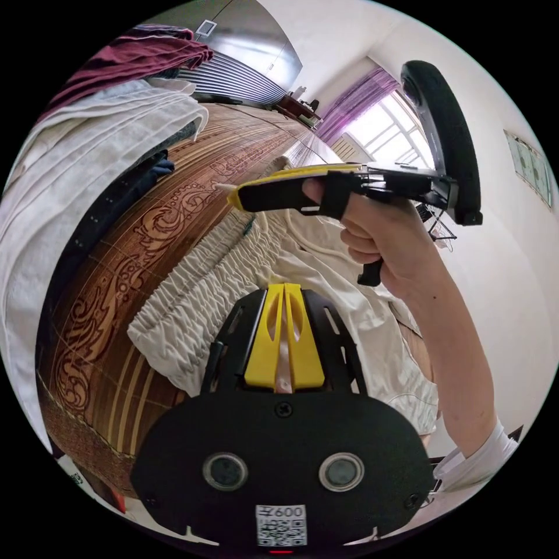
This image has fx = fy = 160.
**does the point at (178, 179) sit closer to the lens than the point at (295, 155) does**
yes

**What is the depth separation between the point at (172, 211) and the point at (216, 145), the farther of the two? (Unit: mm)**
134

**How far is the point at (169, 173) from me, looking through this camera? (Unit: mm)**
222

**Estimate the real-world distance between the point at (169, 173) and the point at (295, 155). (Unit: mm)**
629

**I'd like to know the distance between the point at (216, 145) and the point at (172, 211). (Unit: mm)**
309

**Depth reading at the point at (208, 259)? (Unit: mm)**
198

